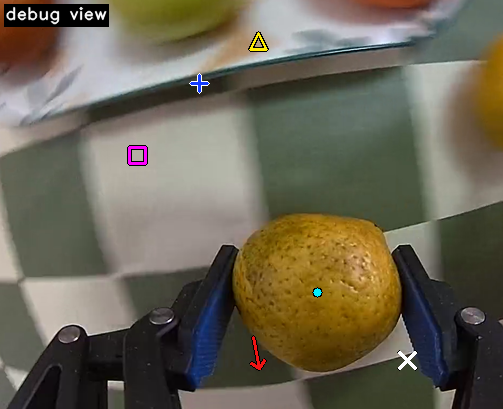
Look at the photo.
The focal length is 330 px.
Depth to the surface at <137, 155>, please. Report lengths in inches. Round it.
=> 6 inches
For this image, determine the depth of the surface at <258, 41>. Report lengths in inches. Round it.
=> 5 inches
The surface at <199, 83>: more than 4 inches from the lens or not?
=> yep
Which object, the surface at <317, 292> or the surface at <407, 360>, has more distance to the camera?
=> the surface at <407, 360>
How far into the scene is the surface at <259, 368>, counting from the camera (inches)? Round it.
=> 7 inches
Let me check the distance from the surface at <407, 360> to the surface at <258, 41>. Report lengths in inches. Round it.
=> 7 inches
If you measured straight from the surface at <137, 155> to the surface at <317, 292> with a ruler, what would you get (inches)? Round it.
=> 4 inches
